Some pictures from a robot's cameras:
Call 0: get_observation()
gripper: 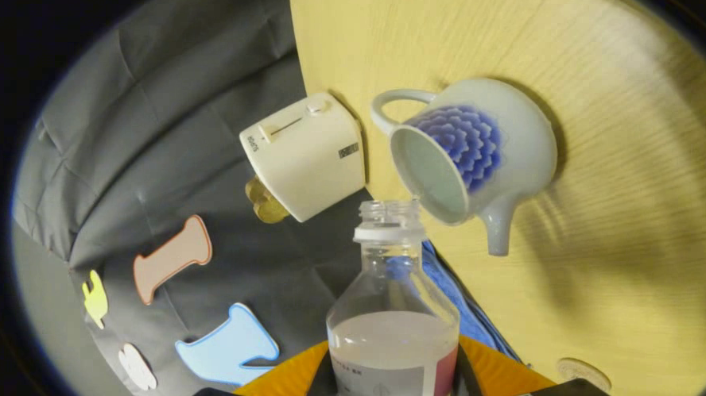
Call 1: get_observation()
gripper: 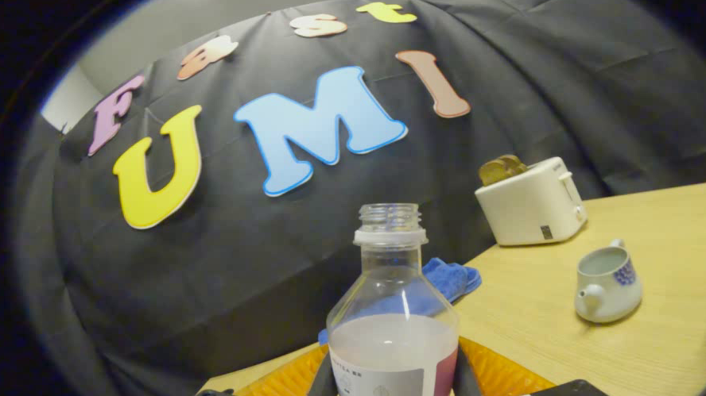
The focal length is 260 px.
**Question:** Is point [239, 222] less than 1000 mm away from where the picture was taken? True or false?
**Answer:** true

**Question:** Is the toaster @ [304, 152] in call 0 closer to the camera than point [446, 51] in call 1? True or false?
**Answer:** true

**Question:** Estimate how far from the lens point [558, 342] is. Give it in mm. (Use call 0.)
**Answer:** 164

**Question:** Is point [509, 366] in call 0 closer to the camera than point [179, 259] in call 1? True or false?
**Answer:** true

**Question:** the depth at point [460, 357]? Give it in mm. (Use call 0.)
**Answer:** 91

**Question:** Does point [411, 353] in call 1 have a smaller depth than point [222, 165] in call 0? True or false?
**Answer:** true

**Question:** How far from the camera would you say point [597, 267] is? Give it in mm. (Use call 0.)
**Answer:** 104

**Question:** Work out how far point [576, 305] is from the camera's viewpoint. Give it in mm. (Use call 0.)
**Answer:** 132

